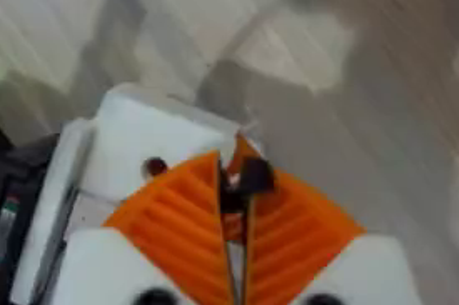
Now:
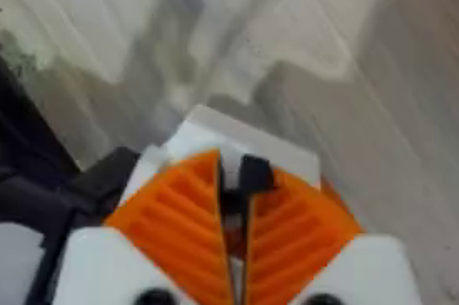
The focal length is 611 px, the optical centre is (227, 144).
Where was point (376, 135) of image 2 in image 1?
[316, 123]
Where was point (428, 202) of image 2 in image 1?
[369, 183]
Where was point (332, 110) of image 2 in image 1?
[274, 102]
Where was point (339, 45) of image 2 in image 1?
[275, 40]
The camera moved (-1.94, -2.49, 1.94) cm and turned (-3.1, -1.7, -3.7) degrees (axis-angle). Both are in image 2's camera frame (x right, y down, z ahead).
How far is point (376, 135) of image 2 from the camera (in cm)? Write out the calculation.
Same point in image 1: (316, 123)
Lens distortion: small
With the camera's turn undone = (316, 123) rotated by (3.1, 1.7, 3.7) degrees = (337, 96)
Parallax in x = 337 − 376 = -39 px
Pixels from centre = 337 − 227 = 110 px
Depth = (focal length × move right − pixels from centre × move ahead) / parallax = (611 × (-1.94) − 110 × 1.94) / (-39) = (-1185.34 − 213.4) / (-39) = -1398.74 / (-39) = 35.9 cm
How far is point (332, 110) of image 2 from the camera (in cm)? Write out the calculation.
Same point in image 1: (274, 102)
Lens distortion: small
With the camera's turn undone = (274, 102) rotated by (3.1, 1.7, 3.7) degrees = (296, 72)
Parallax in y = 72 − 110 = -38 px
Pixels from centre = 72 − 144 = -72 px
Depth = (focal length × move down − pixels from centre × move ahead) / parallax = (611 × (-2.49) − (-72) × 1.94) / (-38) = (-1521.39 − (-139.68)) / (-38) = -1381.71 / (-38) = 36.4 cm
